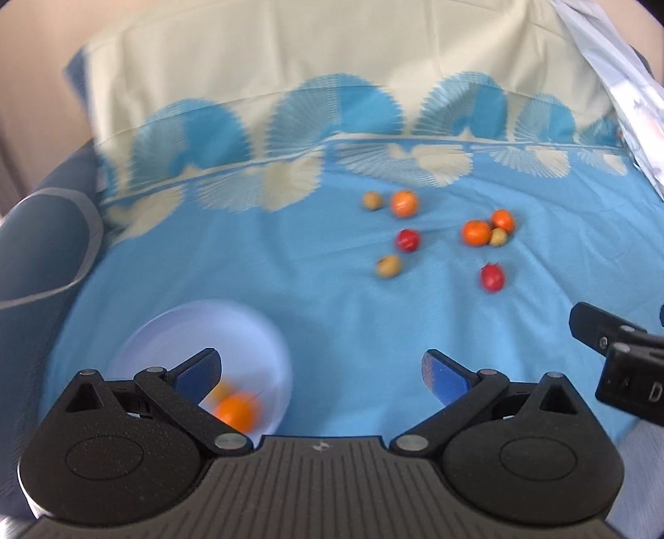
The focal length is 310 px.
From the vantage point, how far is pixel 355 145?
51.6 centimetres

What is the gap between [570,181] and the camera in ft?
1.518

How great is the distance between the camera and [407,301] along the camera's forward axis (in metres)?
0.321

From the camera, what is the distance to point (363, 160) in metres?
0.521

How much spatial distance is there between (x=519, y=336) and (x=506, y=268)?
4.06 inches

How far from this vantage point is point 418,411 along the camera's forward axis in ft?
0.772

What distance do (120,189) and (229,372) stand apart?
0.462 meters

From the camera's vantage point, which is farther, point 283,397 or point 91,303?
point 91,303

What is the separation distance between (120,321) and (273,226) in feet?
0.826

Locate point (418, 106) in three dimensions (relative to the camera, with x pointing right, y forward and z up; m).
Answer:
(0.173, 0.490, 0.317)

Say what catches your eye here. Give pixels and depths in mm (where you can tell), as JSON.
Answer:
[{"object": "blue bedsheet", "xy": [316, 290], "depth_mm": 348}, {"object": "dark blue cushion", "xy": [37, 257]}, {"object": "light printed cloth", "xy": [623, 95]}, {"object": "orange fruit", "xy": [237, 411], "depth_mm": 229}, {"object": "pale bowl", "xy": [174, 332], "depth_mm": 309}]

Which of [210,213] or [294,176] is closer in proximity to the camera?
[210,213]

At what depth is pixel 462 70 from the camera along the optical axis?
0.462m

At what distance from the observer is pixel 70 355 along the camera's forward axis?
0.975 feet

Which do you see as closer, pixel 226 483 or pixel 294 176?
pixel 226 483

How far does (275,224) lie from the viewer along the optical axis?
439 millimetres

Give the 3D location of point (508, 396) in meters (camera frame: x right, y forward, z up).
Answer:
(0.057, 0.078, -0.036)

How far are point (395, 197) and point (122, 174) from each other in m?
0.507
